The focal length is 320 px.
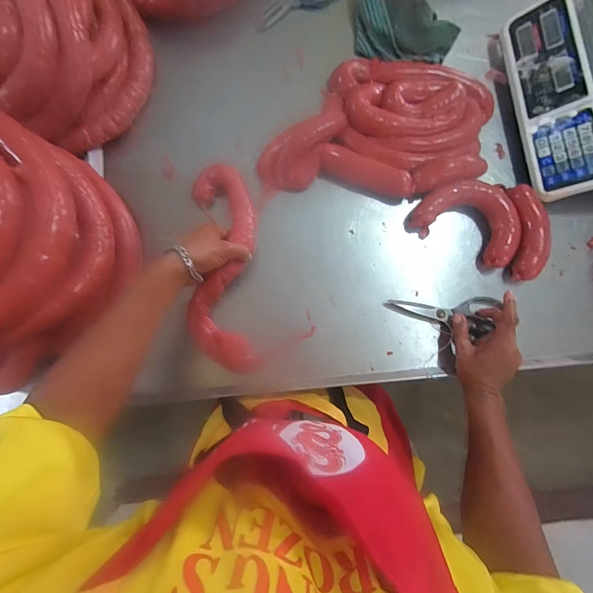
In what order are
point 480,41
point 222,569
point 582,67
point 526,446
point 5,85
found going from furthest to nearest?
point 526,446, point 480,41, point 582,67, point 5,85, point 222,569

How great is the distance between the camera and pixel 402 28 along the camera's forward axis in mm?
551

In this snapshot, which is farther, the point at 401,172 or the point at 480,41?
the point at 480,41

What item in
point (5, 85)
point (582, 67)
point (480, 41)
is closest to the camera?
point (5, 85)

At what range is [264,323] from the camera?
20.26 inches

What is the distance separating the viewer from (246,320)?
0.510 metres

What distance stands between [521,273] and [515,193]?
0.135 meters

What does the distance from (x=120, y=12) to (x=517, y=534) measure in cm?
91.1

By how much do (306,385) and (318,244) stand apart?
230 millimetres

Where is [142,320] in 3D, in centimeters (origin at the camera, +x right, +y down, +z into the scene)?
(-18.1, 2.8, 37.7)

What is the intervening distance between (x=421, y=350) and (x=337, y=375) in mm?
143

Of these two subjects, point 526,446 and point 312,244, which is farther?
point 526,446

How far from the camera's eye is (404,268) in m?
0.537

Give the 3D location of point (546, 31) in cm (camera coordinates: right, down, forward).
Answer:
(40.5, -42.8, 52.0)

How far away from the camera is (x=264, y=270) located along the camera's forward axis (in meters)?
0.515

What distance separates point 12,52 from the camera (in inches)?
16.60

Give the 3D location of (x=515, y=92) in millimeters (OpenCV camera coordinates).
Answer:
(372, -346, 545)

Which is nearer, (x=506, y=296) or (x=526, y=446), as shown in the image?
(x=506, y=296)

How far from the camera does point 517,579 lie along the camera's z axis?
293 millimetres

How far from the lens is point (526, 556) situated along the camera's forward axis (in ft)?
1.108

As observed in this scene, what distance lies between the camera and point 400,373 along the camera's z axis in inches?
20.42

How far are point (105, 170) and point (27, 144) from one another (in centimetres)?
16.3

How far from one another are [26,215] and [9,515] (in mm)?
301
